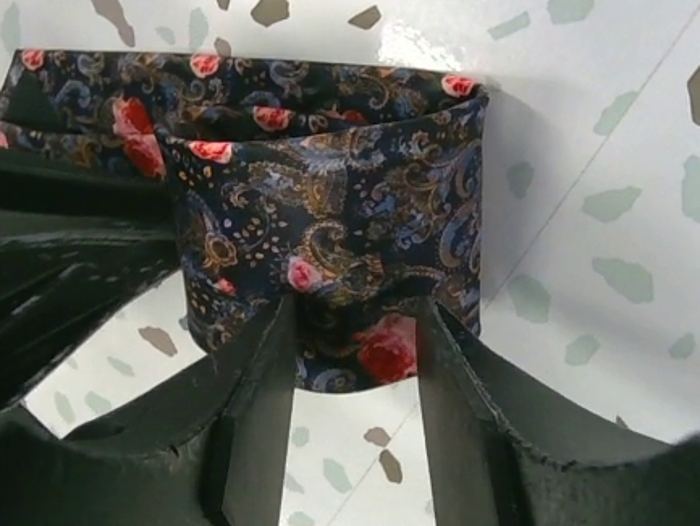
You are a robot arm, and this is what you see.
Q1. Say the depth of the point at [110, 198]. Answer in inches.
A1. 8.0 in

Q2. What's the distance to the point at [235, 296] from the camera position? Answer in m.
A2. 0.154 m

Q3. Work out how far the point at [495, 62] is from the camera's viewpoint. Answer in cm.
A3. 16.1 cm

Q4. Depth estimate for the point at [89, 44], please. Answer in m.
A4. 0.229 m

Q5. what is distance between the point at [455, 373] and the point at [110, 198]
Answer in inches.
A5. 5.7 in

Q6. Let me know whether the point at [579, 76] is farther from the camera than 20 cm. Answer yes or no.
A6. no

